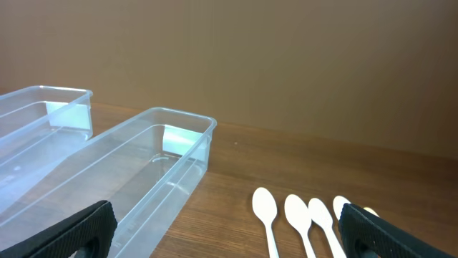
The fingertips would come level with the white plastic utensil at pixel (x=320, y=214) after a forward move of 7.5 in.
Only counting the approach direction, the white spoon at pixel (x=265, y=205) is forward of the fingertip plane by 8.1 in.
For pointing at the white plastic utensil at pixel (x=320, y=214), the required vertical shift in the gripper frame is down.
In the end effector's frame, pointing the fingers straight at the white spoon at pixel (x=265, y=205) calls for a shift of 2.3 in right and 7.3 in down.
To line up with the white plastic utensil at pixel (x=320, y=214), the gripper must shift right.
